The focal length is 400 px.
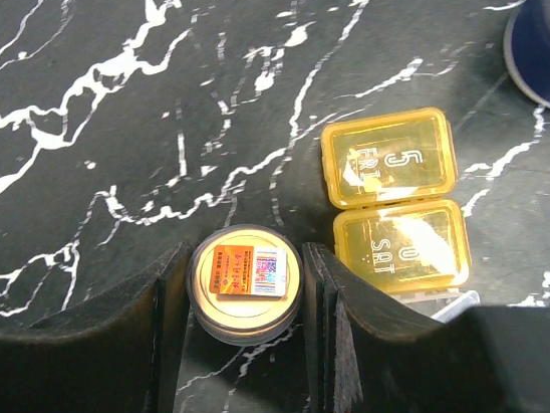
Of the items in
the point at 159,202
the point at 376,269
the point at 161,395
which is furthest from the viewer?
the point at 159,202

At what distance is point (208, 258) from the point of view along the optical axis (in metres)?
0.134

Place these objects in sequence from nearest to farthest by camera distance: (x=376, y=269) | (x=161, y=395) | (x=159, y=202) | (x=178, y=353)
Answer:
(x=161, y=395), (x=178, y=353), (x=376, y=269), (x=159, y=202)

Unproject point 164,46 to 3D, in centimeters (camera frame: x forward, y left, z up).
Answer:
(16.4, 4.7, 6.7)

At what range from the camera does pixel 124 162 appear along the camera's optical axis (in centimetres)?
16.5

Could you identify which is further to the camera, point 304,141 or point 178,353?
point 304,141

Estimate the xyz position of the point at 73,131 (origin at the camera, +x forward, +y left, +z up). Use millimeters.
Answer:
(169, 87, 33)

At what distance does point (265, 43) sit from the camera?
158 millimetres

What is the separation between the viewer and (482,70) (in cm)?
14.7

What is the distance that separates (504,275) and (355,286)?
0.260 ft

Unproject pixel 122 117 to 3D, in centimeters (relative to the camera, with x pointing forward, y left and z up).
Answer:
(16.6, 6.5, 3.8)

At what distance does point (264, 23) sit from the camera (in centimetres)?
15.9

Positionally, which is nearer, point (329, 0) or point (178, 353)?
point (178, 353)

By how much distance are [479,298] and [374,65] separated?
3.77 inches

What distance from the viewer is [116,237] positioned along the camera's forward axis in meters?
0.165

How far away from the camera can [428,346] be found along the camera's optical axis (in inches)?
1.75

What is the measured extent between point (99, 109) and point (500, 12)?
0.164m

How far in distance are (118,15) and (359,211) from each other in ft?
0.431

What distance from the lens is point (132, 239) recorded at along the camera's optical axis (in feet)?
0.538

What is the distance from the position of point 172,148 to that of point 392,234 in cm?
9.4

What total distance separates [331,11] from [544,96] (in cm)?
8.3

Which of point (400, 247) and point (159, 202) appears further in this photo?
point (159, 202)

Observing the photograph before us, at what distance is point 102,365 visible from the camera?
2.45 inches
